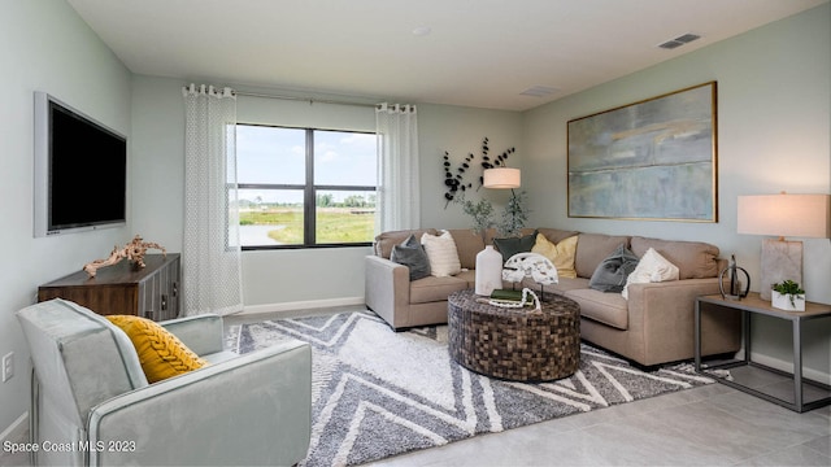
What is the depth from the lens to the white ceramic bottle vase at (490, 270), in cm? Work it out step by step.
Opposite edges: (489, 245), (488, 296)
Actual span across the view ≈ 38.8 cm
Span in pixels = √((489 − 488)² + (296 − 245)²) = 51 px
Focal length ≈ 430 px
Depth = focal length × actual span ÷ span in pixels = 430 × 38.8 ÷ 51 = 327.1 cm
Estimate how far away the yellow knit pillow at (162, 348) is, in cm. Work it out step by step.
Opposite edges: (108, 315), (181, 375)
Actual span across the view ≈ 30.1 cm
Span in pixels = √((181 − 108)² + (375 − 315)²) = 94 px
Depth = focal length × actual span ÷ span in pixels = 430 × 30.1 ÷ 94 = 137.7 cm
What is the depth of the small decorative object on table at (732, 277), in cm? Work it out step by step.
Opposite edges: (734, 255), (734, 299)
Actual span across the view ≈ 30.6 cm
Span in pixels = 299 − 255 = 44 px
Depth = focal length × actual span ÷ span in pixels = 430 × 30.6 ÷ 44 = 299.0 cm
